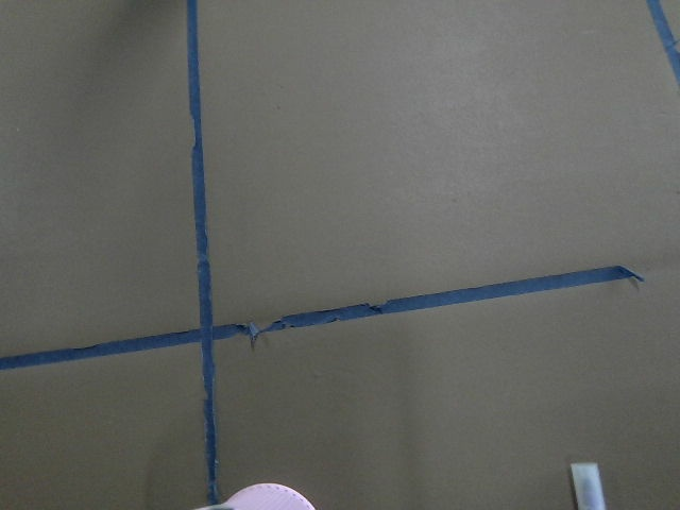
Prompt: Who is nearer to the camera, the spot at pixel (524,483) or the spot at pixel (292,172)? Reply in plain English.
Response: Of the spot at pixel (524,483) and the spot at pixel (292,172), the one in front from the camera's view is the spot at pixel (524,483).

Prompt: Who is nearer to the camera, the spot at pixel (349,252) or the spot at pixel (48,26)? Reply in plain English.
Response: Of the spot at pixel (349,252) and the spot at pixel (48,26), the one in front from the camera's view is the spot at pixel (349,252).

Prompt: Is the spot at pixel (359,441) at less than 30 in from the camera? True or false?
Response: true

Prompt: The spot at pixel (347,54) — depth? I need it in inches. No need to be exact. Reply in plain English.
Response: The range from the camera to the spot at pixel (347,54) is 16 in.

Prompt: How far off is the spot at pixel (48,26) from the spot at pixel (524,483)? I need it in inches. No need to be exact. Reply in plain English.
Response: Going straight from the spot at pixel (524,483) to the spot at pixel (48,26) covers 22 in.

